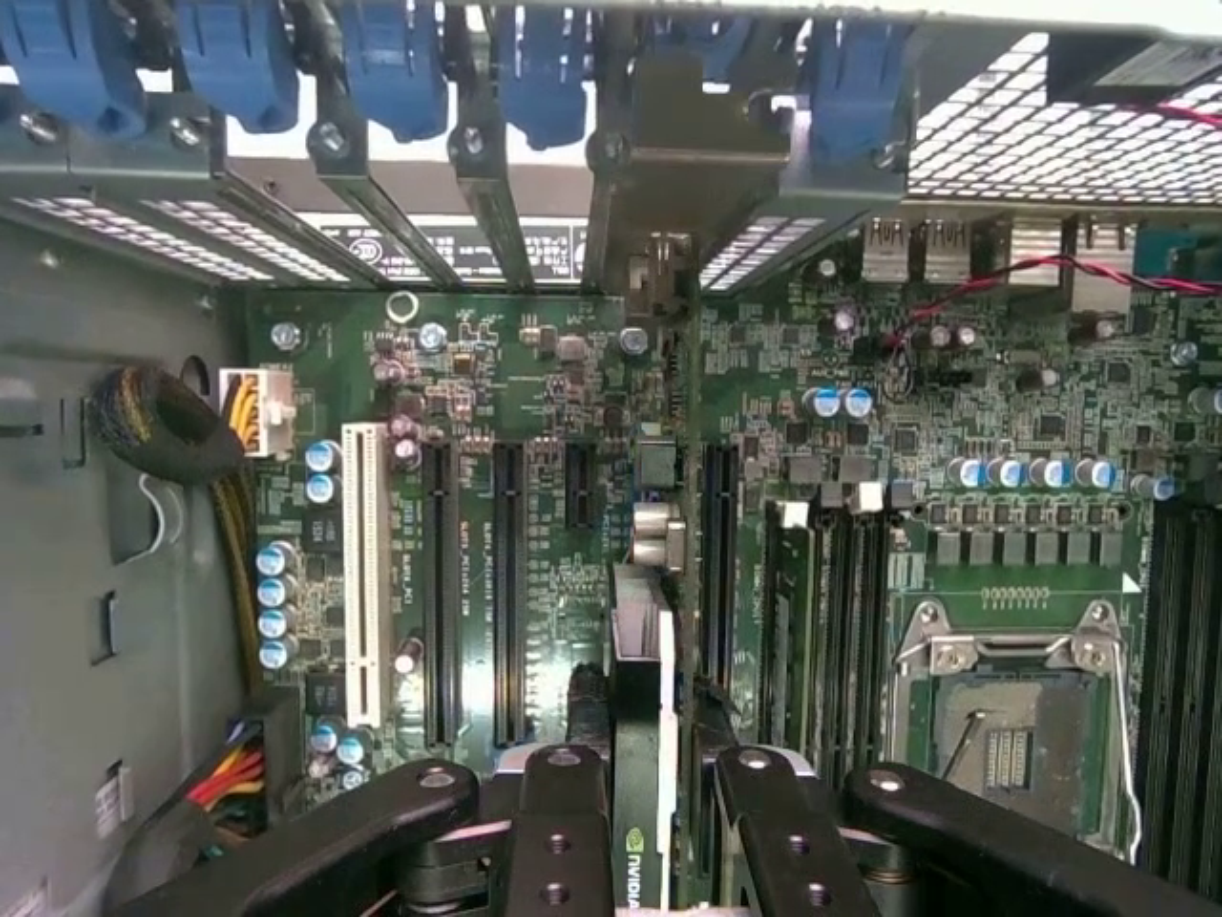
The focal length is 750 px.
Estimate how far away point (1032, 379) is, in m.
0.22
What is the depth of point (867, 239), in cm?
20.5
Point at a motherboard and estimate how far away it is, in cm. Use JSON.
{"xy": [888, 514], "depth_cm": 21.5}
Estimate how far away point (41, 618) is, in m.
0.14
